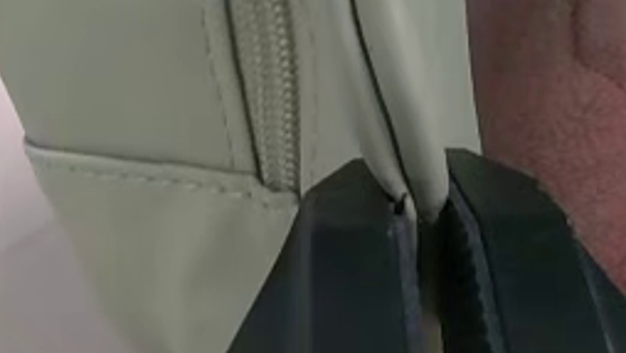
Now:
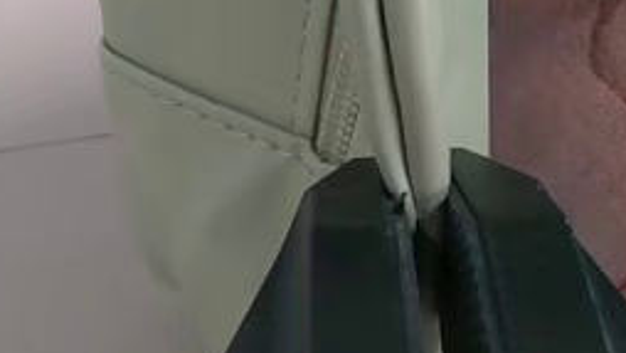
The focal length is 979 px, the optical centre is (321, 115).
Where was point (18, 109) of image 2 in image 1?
[23, 206]
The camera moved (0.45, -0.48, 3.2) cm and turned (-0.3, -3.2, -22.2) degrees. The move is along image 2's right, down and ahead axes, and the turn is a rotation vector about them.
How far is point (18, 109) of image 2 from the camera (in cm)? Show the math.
In image 1: (23, 206)
Lens distortion: small
Corrected for the turn = (23, 206) rotated by (0.3, 3.2, 22.2) degrees = (70, 93)
Disparity in x = 70 - 18 = 52 px
Pixels from centre = 70 - 321 = -251 px
Depth = (focal length * move right - pixels from centre * move ahead) / disparity = (979 * 0.45 - (-251) * 3.2) / 52 = (440.55 - (-803.2)) / 52 = 1243.75 / 52 = 23.9 cm
